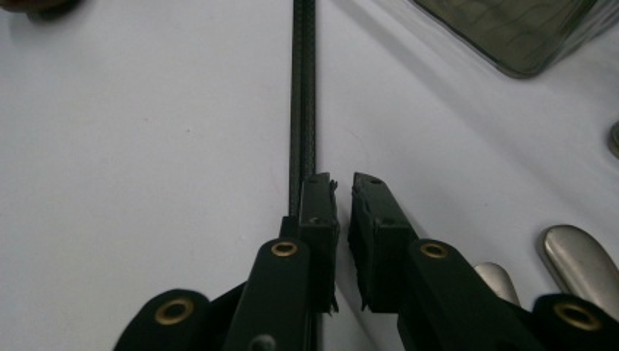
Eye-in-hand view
Q1. Along the viewing direction, how far away is the black chopsticks at (302, 95)? No need to be exact.
A1. The distance between the camera and the black chopsticks at (302, 95) comes out to 14 cm.

Q2. Along the viewing direction, how far away is the spot at pixel (66, 16)? No need to be exact.
A2. The distance between the camera and the spot at pixel (66, 16) comes out to 19 cm.

Q3. Along the viewing direction, how far away is the spot at pixel (129, 149)? No need to be exact.
A3. The distance between the camera and the spot at pixel (129, 149) comes out to 14 cm.

